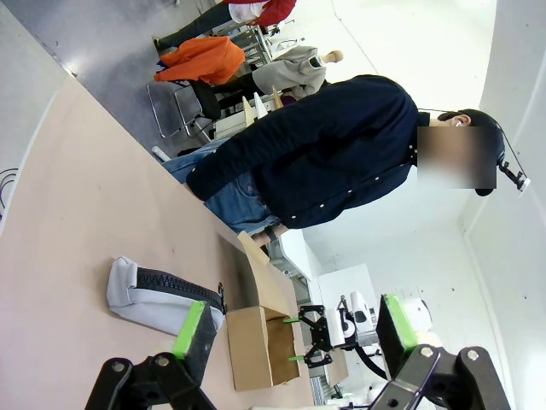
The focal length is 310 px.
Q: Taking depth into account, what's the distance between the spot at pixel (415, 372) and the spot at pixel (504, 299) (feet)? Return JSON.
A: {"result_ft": 11}
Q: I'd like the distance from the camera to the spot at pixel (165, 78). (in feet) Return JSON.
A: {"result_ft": 7}
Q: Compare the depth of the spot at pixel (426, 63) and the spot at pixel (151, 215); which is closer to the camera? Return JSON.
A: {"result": "spot at pixel (151, 215)"}
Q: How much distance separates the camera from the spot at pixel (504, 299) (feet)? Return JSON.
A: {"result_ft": 8}
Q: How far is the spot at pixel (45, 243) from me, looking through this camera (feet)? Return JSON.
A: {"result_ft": 1}
